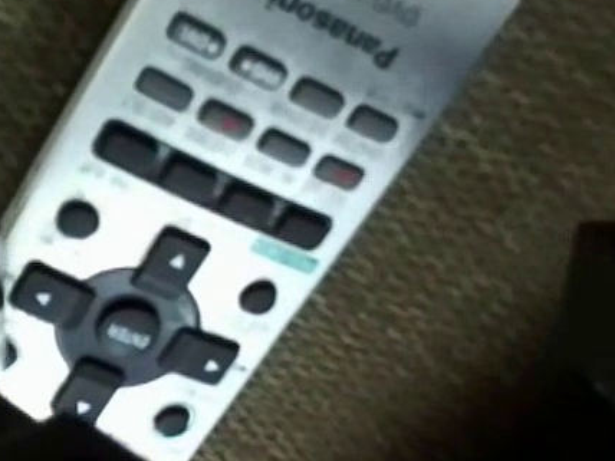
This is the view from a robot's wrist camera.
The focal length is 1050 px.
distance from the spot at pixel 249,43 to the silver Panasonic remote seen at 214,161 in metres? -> 0.019 m
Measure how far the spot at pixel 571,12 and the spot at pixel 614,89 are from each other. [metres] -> 0.018 m
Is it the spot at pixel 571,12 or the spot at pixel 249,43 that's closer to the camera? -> the spot at pixel 249,43
